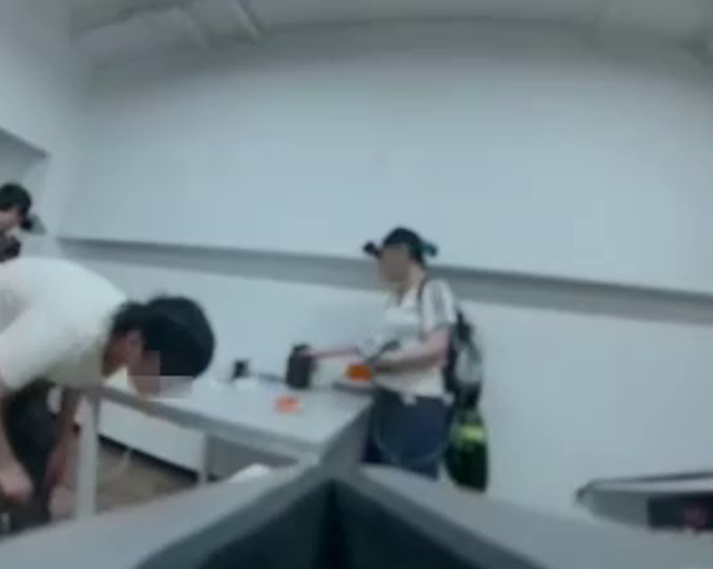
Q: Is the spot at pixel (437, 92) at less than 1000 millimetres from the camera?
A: No.
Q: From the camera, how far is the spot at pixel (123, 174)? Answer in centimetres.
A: About 247.9 centimetres.
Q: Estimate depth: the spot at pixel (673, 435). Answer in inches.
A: That's 65.2 inches.
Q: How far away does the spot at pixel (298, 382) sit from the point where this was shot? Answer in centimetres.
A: Roughly 178.4 centimetres from the viewpoint.
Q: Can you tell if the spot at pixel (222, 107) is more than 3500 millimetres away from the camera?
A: No.
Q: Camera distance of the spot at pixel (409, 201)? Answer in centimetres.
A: Approximately 204.7 centimetres.
